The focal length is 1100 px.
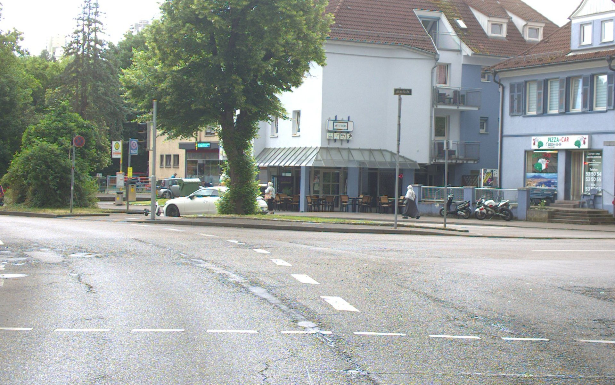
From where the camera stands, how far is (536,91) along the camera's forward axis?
53.3 metres

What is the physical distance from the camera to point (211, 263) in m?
18.3

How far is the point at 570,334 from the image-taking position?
11.2 metres

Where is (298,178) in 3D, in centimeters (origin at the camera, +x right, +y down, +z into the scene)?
(-39, -60, 6340)

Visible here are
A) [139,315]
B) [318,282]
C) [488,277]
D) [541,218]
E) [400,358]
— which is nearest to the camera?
[400,358]

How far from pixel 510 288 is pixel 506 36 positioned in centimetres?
4782

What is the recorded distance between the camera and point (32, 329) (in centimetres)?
1043

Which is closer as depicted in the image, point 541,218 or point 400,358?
point 400,358

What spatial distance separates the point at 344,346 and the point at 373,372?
1189 millimetres

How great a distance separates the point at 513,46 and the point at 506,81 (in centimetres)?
198

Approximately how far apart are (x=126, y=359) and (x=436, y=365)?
2.52 metres

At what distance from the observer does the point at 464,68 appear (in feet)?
198

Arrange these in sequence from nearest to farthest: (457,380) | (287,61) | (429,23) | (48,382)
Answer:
(48,382) → (457,380) → (287,61) → (429,23)

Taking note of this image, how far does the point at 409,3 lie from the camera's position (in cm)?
6128

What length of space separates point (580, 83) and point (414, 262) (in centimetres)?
3240

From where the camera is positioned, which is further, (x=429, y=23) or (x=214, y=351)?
(x=429, y=23)

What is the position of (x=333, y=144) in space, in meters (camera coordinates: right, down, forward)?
(1.44, -2.24, 56.54)

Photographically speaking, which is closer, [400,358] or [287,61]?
[400,358]

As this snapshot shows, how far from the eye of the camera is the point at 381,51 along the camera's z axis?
5743 centimetres

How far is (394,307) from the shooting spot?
13.0 meters

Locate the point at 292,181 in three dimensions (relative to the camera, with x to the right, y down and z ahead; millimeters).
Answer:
(-753, -411, 63188)

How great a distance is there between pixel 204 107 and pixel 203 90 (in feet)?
4.44

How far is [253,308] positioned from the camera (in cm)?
1251
